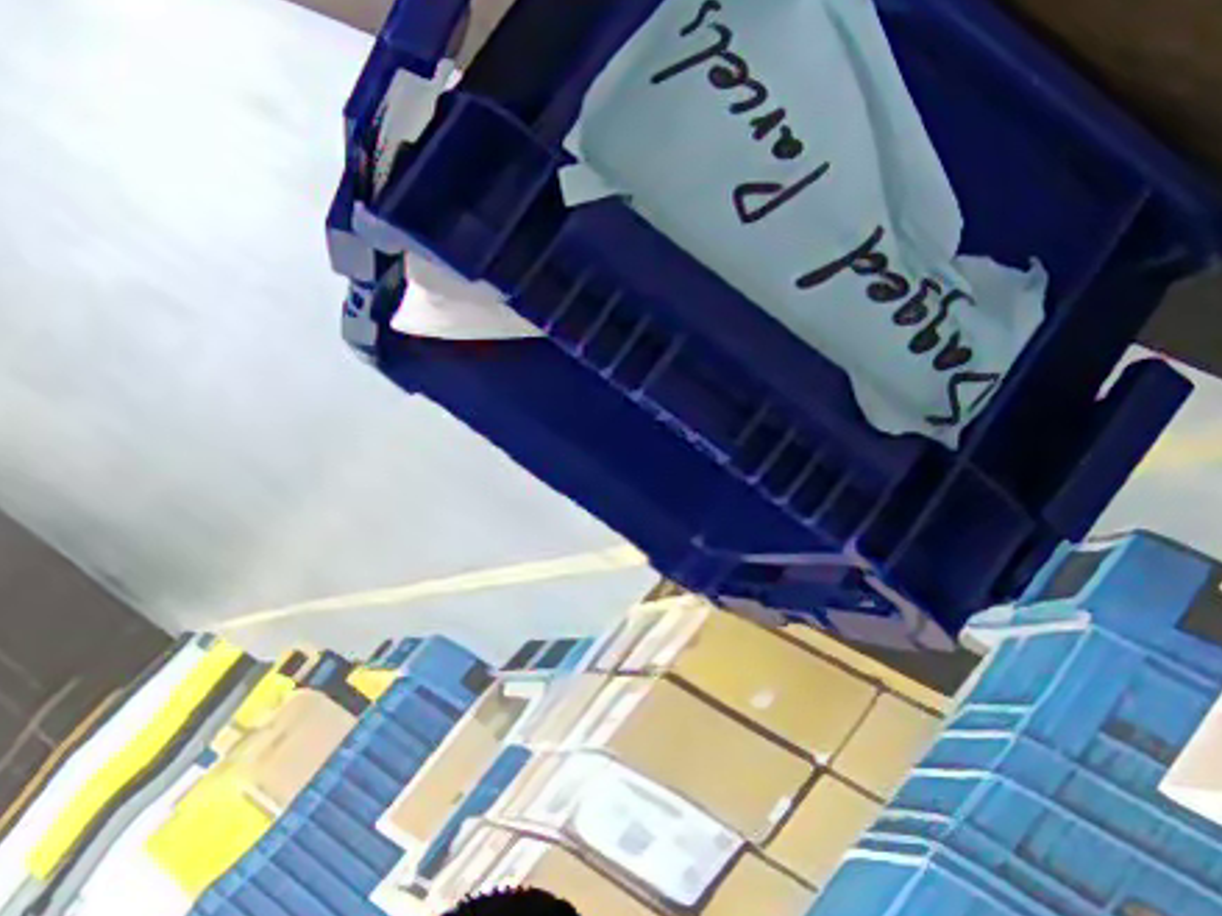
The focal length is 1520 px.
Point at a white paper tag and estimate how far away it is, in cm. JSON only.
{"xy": [747, 126], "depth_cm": 37.3}
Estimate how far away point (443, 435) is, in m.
0.739
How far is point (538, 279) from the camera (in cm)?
36.8
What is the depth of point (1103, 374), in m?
0.387
